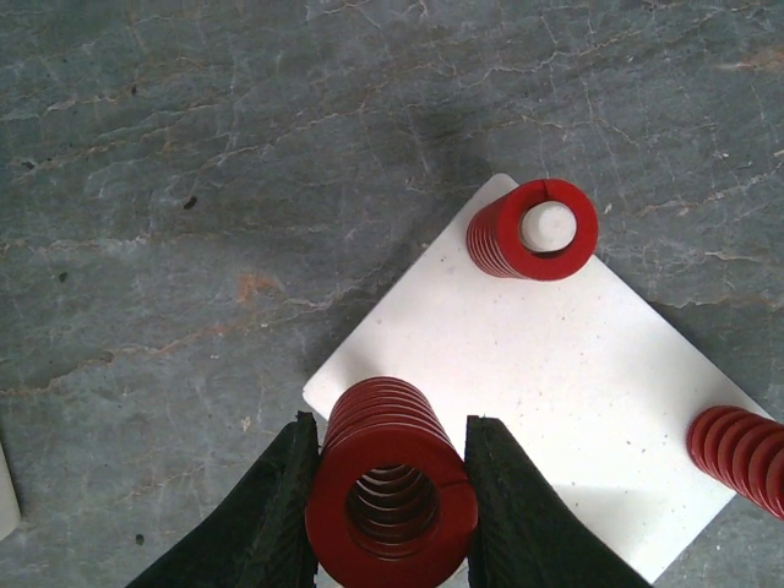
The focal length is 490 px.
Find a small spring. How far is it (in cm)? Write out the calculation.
Location: (533, 229)
Endpoints: (532, 181), (532, 278)
Span in the image = 278 − 181 = 97 px
Physical span ≈ 2.7 cm
Depth = focal length × physical span / span in the image = 490 × 2.7 / 97 = 13.6 cm
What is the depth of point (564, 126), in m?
0.204
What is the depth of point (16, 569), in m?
0.211
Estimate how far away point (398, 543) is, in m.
0.089
